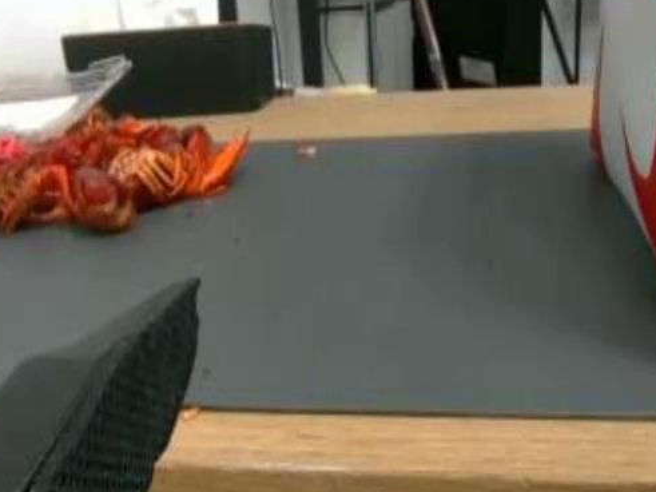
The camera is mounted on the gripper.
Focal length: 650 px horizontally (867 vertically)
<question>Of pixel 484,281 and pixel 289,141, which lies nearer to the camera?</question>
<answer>pixel 484,281</answer>
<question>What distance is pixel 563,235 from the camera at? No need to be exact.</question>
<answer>343 mm</answer>
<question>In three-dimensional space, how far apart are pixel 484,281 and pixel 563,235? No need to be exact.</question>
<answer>67 mm</answer>
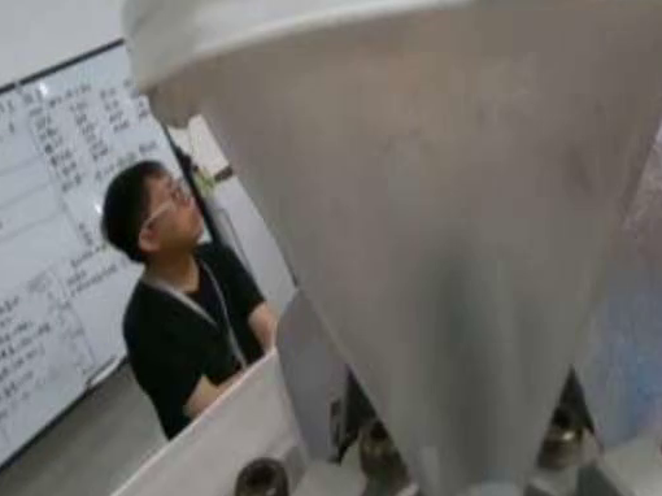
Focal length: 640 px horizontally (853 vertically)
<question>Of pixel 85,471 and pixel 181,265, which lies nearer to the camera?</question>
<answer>pixel 181,265</answer>
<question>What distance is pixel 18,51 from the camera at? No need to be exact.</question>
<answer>2505 mm</answer>
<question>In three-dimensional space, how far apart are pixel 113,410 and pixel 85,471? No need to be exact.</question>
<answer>205 mm</answer>
